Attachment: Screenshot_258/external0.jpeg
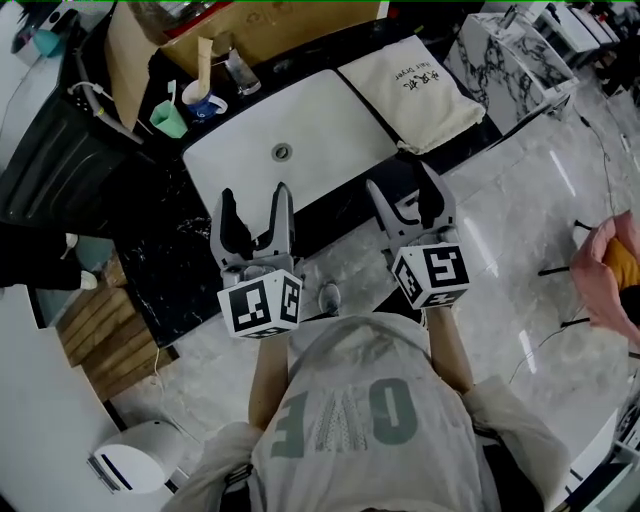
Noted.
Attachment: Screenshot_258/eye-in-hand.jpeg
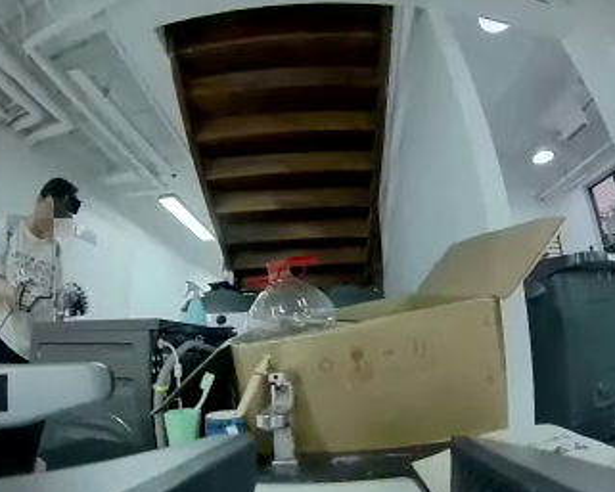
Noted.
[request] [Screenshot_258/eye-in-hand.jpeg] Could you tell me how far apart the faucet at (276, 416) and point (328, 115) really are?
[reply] 1.82 meters
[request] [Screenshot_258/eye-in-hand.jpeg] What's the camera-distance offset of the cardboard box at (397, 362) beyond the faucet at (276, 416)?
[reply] 0.12 meters
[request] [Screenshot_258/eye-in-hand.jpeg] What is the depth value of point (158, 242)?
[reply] 3.53 meters
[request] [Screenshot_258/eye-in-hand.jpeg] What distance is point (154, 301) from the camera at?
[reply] 3.25 meters
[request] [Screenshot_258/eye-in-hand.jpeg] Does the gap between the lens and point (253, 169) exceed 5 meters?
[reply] no
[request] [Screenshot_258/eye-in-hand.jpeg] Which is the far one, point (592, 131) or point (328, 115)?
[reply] point (592, 131)
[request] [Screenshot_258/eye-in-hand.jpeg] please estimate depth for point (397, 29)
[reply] 1.53 meters
